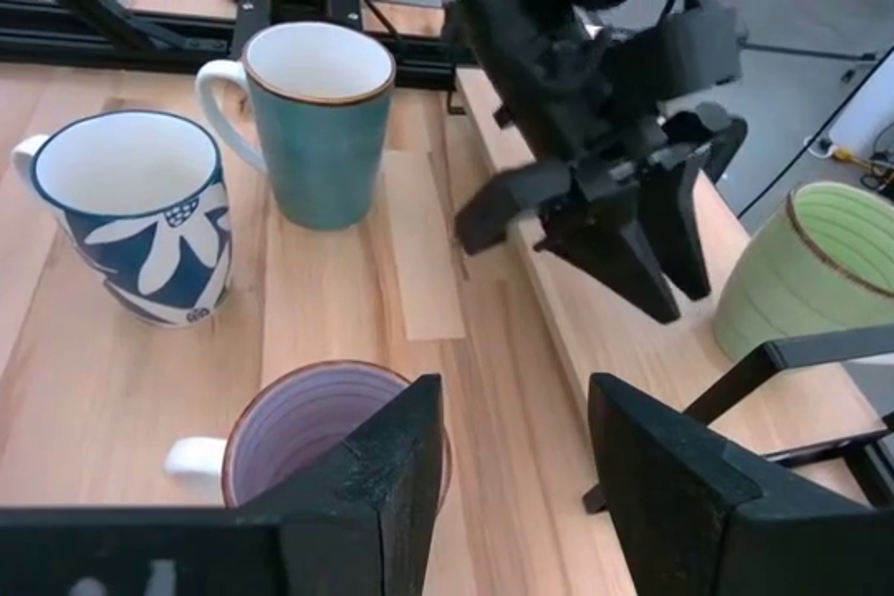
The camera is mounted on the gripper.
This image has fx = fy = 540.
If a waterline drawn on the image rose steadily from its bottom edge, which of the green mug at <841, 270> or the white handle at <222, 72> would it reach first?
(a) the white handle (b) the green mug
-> (b)
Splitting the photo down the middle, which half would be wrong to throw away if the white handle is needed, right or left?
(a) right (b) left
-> (b)
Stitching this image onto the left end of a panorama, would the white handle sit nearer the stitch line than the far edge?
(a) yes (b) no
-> (b)
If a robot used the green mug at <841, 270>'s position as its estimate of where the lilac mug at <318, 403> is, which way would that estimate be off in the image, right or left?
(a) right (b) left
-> (a)
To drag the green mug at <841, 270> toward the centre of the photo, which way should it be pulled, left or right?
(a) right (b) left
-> (b)
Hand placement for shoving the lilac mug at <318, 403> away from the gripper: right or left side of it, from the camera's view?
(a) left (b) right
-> (b)
